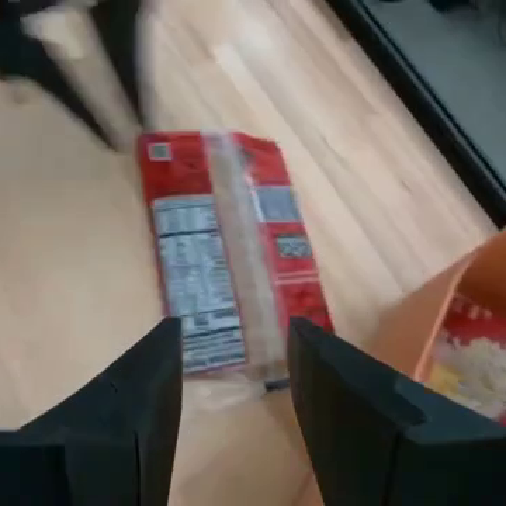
Q1. How far apart are the jaw tips and the popcorn bag located at (501, 335), in centimeters? A rough figure will do. Return JSON.
A1. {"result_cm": 22}

